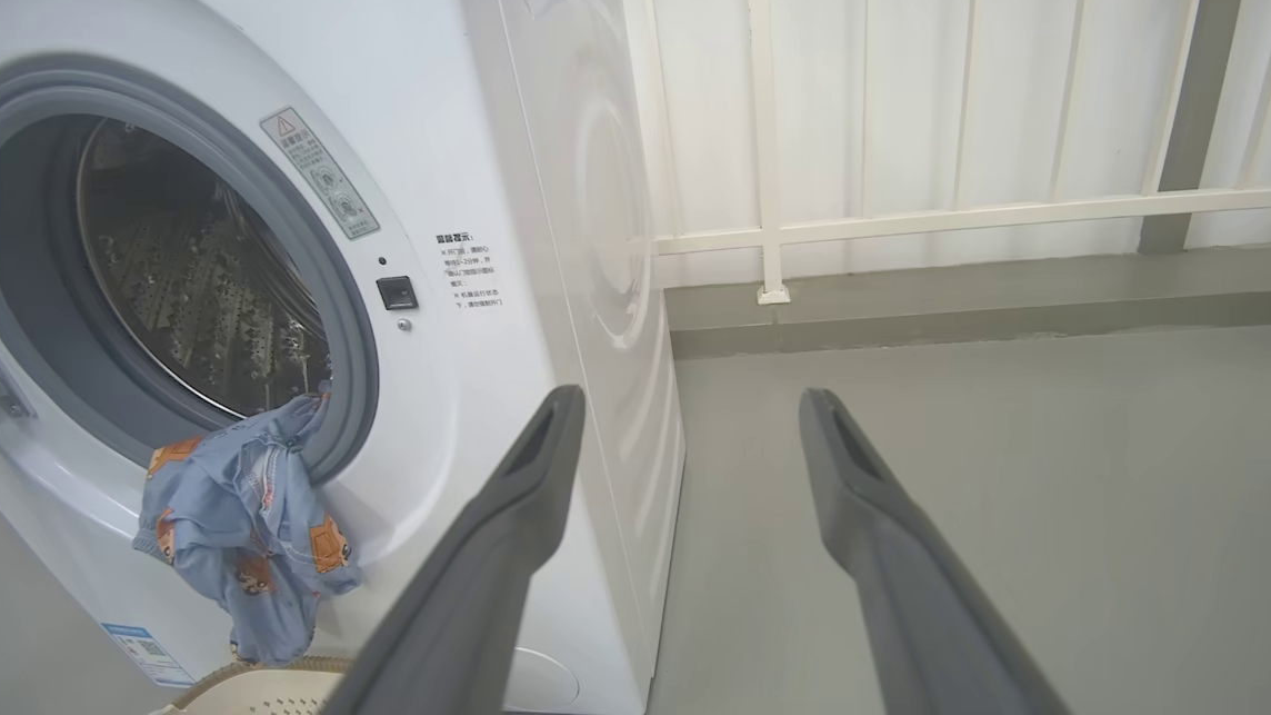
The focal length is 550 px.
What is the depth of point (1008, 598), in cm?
59.8
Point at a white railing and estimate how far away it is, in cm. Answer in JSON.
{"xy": [1049, 210], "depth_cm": 111.0}
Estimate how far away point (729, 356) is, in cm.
120.8
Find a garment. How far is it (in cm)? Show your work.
Pixel: (234, 522)
Endpoints: (223, 429), (264, 662)
Apparent size = √((264 - 223)² + (662 - 429)²) = 237 px
Real size ≈ 19.2 cm
Depth = focal length · real size / apparent size = 550 · 19.2 / 237 = 44.6 cm
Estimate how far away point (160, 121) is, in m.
0.312
